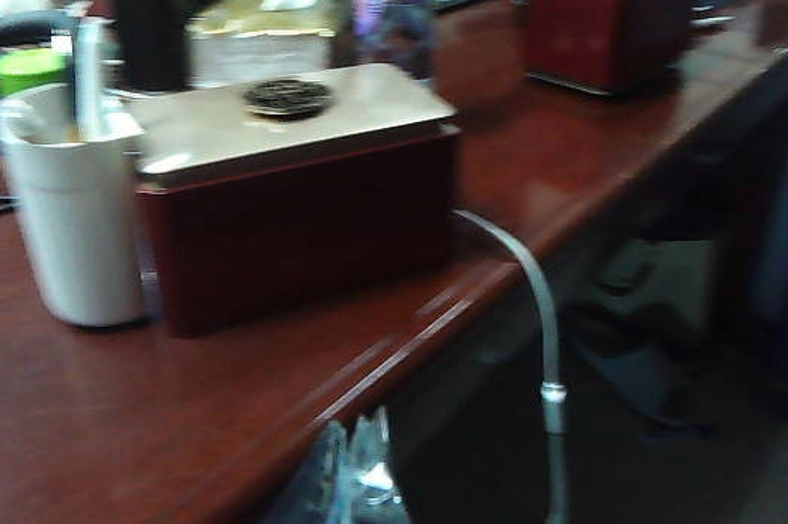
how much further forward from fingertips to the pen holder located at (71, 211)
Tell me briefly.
About 0.184m, forward only.

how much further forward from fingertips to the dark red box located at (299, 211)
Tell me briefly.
About 0.204m, forward only.

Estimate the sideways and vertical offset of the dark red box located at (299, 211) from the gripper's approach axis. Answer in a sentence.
It's 0.046m to the left and 0.103m down.

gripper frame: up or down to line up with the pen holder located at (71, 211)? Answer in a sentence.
You'd move down.

